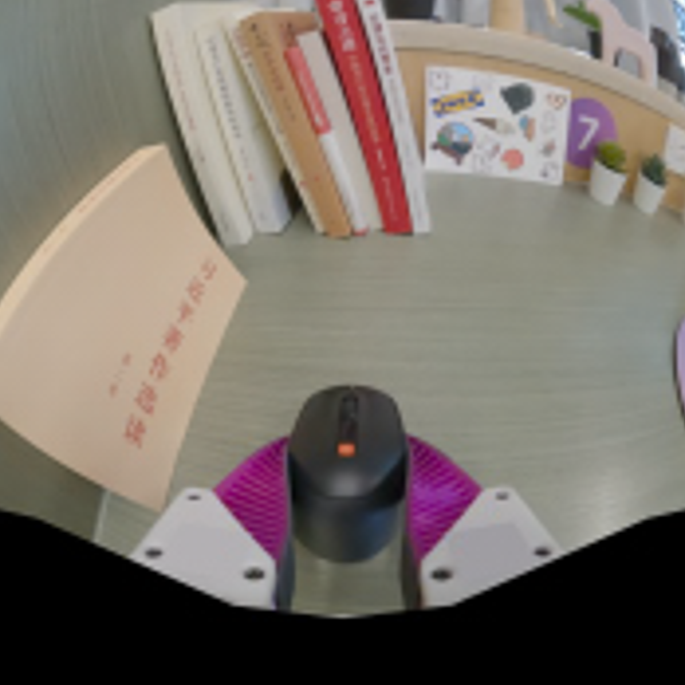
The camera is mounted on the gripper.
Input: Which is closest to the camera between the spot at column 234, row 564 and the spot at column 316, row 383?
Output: spot at column 234, row 564
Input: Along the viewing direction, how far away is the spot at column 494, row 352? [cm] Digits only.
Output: 24.4
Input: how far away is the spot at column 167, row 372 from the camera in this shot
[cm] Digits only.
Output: 21.7
